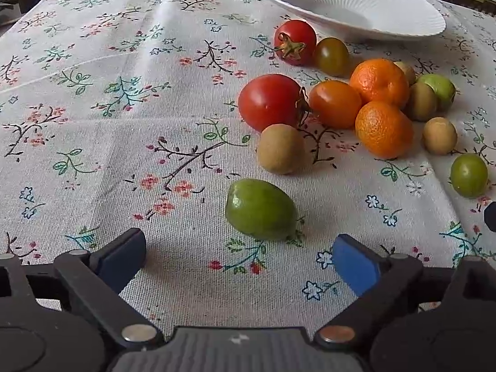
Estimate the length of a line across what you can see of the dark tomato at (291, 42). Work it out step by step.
Actual size ≈ 3.3 cm
Edge pixels: (273, 42), (316, 42)
Size in pixels = 316 - 273 = 43 px
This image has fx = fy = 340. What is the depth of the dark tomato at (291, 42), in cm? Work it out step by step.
Distance = focal length * actual size / size in pixels = 340 * 3.3 / 43 = 26.1 cm
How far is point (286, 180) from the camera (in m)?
0.181
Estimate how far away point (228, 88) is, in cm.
23.4
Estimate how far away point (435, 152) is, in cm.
19.1
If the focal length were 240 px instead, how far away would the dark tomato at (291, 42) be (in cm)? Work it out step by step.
Distance = focal length * actual size / size in pixels = 240 * 3.3 / 43 = 18.4 cm
